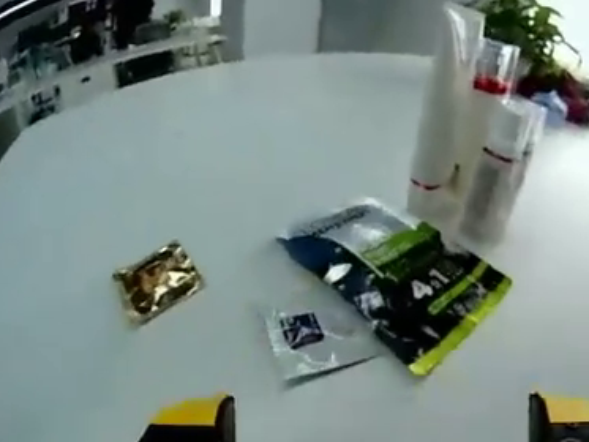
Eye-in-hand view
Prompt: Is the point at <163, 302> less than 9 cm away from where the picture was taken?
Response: Nope.

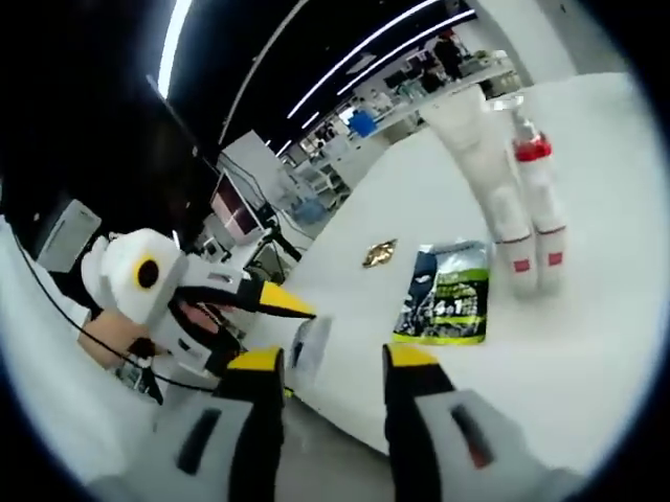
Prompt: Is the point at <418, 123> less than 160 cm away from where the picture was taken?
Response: Nope.

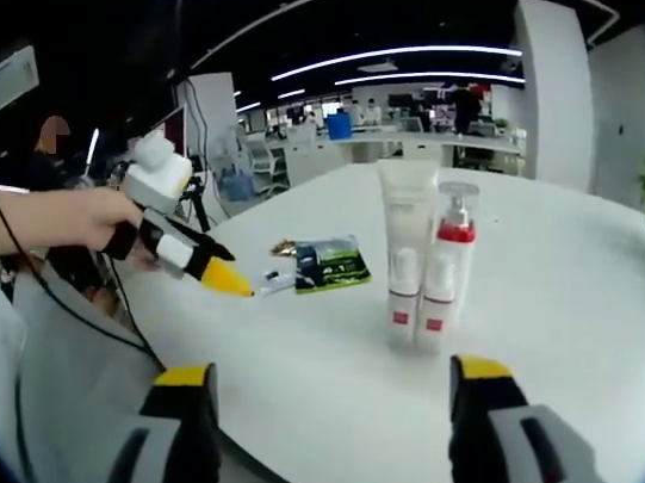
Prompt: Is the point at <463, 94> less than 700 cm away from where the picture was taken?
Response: Yep.

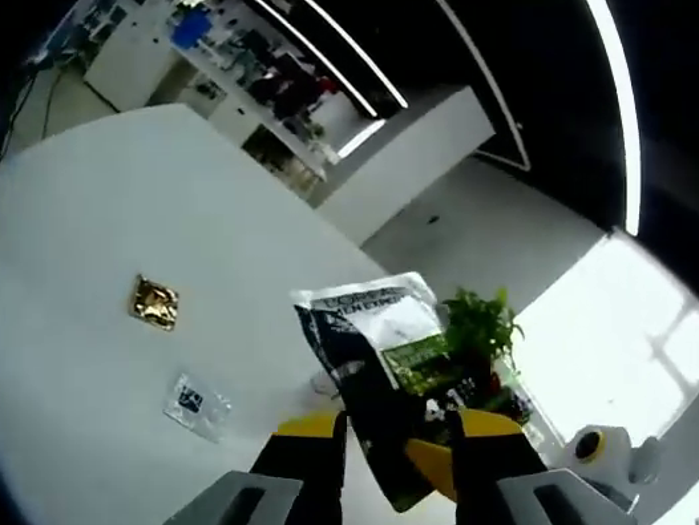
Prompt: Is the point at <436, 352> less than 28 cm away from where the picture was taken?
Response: Yep.

